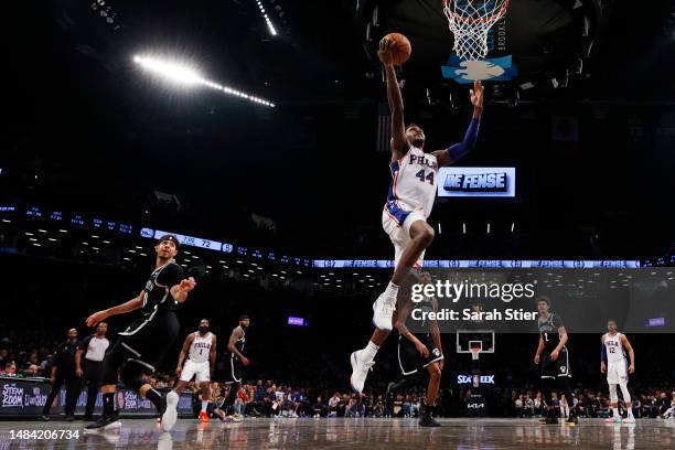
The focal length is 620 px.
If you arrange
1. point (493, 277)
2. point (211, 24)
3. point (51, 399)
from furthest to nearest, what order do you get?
point (493, 277)
point (211, 24)
point (51, 399)

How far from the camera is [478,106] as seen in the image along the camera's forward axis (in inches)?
230

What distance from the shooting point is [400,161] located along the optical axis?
220 inches

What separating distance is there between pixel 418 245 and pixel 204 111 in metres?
21.7

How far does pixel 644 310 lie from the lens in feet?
86.4

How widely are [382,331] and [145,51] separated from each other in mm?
18003

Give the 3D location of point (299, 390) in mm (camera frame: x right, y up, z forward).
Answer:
(-1547, -6750, 25125)

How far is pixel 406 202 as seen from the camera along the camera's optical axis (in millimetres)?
5516

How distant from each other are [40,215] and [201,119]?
7.56 m

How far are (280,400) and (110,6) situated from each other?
45.3 feet

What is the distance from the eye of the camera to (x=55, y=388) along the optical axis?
10.5 metres

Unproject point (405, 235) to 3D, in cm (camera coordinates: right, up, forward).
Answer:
(59, -9, 535)

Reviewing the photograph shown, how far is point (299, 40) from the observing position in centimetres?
1984

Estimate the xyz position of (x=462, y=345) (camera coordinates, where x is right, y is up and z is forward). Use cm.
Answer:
(453, -437, 2234)

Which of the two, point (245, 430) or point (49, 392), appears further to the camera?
point (49, 392)

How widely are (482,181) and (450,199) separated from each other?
170cm

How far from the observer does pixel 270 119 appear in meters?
25.8

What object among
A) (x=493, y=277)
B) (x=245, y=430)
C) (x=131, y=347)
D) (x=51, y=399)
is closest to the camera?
(x=131, y=347)

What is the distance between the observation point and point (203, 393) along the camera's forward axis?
11195 millimetres

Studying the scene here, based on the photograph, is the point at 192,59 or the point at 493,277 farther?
the point at 493,277

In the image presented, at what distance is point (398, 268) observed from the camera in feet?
17.0

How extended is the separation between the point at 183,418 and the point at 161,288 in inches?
385
